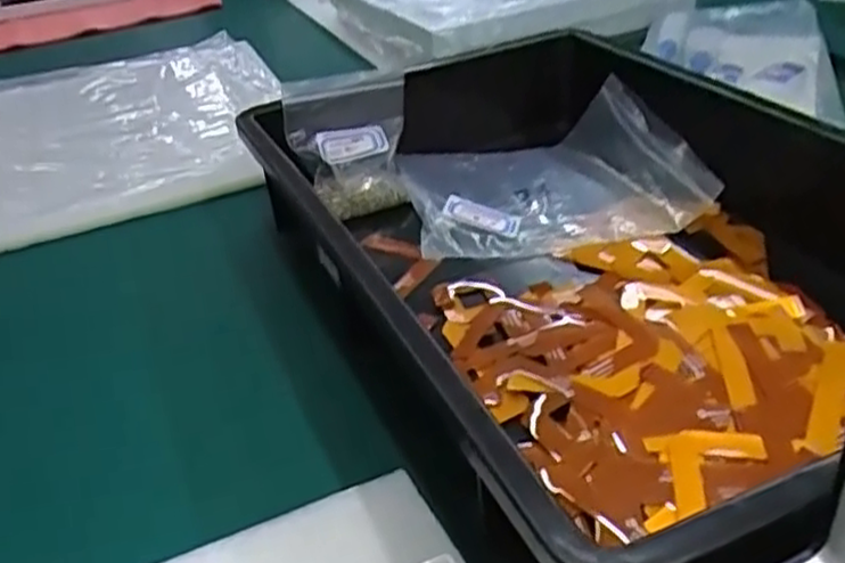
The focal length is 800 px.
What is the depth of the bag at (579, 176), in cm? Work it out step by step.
Edges: (423, 256), (699, 158)
Real size ≈ 20.6 cm
Size in pixels = √((699 − 423)² + (256 − 158)²) = 293 px
Depth = focal length × real size ÷ size in pixels = 800 × 20.6 ÷ 293 = 56.2 cm
